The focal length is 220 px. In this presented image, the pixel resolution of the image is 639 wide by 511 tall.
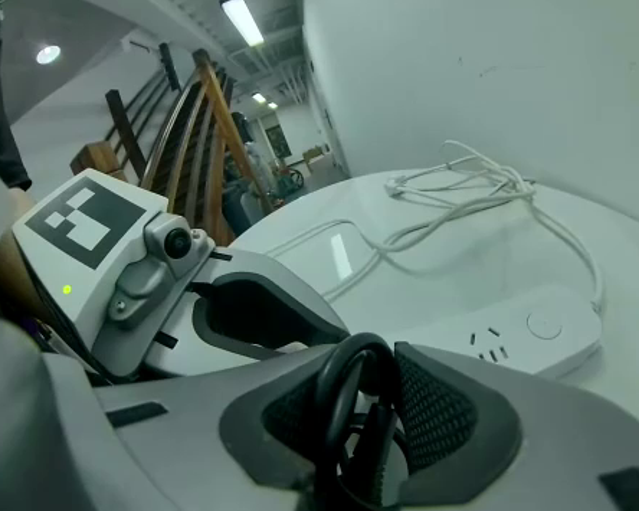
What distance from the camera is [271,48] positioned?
2.425 metres

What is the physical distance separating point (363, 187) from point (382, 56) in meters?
0.570

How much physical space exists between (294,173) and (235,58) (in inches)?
81.24

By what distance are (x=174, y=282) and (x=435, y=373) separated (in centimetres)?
14.1

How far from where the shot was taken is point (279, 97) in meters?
3.372

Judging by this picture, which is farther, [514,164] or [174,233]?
[514,164]

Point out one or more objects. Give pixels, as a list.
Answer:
- black plug [376,449]

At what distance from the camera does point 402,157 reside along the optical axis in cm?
78.9

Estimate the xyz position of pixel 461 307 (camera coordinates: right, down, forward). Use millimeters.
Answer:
(117, 47, 155)

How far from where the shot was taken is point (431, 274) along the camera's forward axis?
0.650 feet

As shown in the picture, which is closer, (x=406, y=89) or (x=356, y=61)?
(x=406, y=89)

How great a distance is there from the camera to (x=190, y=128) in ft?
5.143

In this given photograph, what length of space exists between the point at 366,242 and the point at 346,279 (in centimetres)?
7.3

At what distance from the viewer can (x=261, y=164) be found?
303.0cm

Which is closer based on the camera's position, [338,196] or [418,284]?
[418,284]

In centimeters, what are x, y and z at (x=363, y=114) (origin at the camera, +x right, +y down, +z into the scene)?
(22.6, -82.8, 109.7)

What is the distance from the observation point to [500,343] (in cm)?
9.6

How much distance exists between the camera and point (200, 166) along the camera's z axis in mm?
1900
